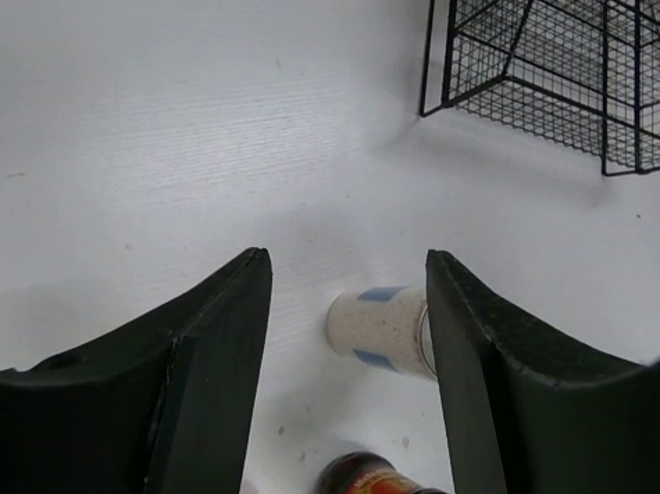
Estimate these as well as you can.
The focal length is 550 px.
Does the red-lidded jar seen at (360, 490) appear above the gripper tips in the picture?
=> No.
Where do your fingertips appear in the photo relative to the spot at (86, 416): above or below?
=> Above.
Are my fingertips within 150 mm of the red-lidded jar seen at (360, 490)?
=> No.
